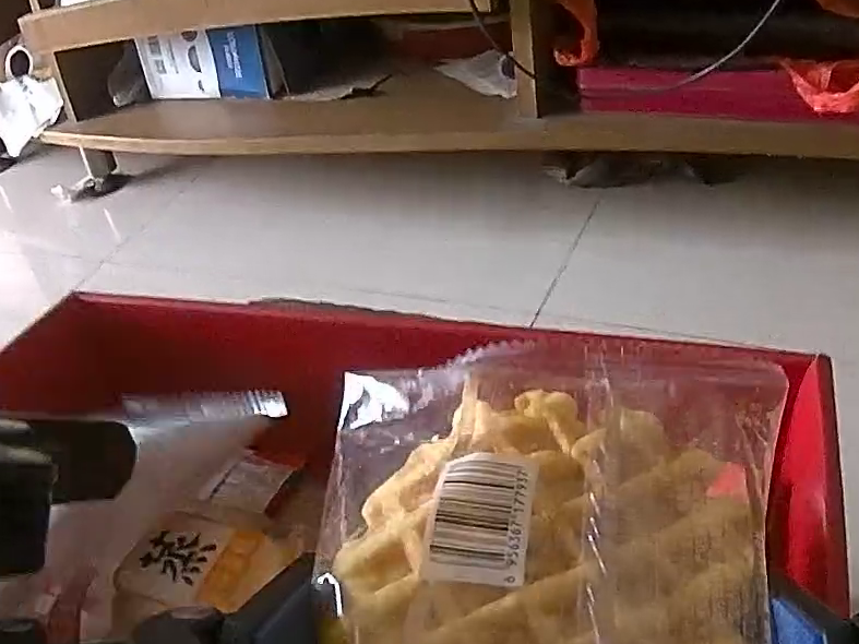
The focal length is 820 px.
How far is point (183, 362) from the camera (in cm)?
28.7
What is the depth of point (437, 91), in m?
0.87
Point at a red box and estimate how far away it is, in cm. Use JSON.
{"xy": [96, 349], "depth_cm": 29.3}
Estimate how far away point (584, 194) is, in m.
0.89
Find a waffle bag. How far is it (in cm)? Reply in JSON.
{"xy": [545, 541], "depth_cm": 12.2}
